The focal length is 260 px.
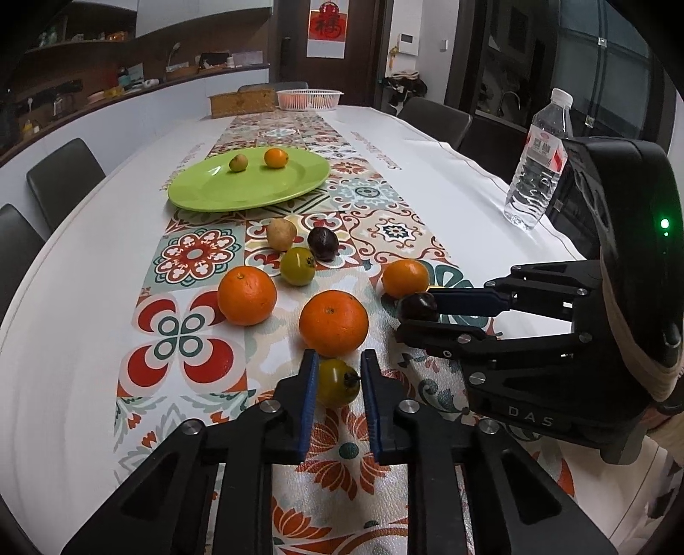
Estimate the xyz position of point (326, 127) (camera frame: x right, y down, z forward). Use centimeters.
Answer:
(-3.2, -42.8, 59.7)

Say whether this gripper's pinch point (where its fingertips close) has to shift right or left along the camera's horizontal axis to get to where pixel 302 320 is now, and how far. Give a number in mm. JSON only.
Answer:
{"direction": "left", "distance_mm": 21}

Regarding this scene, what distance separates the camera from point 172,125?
1.36m

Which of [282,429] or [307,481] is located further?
[307,481]

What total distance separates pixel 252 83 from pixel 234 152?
1624 mm

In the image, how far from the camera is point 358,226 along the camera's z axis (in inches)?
10.40

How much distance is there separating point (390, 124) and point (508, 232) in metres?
0.62

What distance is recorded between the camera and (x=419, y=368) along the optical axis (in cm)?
15.9

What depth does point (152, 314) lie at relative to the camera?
169 mm

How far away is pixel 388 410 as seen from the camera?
3.18 inches

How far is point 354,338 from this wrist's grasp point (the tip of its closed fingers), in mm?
18

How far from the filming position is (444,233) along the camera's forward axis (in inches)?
10.68

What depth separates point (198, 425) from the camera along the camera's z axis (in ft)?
0.22

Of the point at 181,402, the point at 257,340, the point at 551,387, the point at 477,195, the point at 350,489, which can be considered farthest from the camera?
the point at 477,195

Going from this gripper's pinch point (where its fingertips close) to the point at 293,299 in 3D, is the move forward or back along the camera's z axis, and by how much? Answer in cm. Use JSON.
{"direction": "forward", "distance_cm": 6.0}

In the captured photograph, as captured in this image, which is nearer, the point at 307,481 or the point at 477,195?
the point at 307,481

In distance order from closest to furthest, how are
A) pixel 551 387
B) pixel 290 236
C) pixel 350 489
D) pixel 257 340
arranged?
pixel 551 387
pixel 350 489
pixel 257 340
pixel 290 236

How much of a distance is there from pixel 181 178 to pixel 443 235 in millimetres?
350

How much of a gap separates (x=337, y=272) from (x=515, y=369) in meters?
0.15

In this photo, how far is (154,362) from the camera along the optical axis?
0.468 ft

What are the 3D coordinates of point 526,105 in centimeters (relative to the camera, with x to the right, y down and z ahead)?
(209.0, -205.9, 180.3)

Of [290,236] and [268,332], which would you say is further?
[290,236]

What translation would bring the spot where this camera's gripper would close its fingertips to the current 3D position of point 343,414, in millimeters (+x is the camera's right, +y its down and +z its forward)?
(3, 35, 5)

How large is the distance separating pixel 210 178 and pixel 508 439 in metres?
0.41

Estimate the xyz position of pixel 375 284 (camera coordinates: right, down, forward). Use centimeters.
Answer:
(2.9, -0.4, 20.7)

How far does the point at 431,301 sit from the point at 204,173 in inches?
13.88

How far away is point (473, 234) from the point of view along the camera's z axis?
280 millimetres
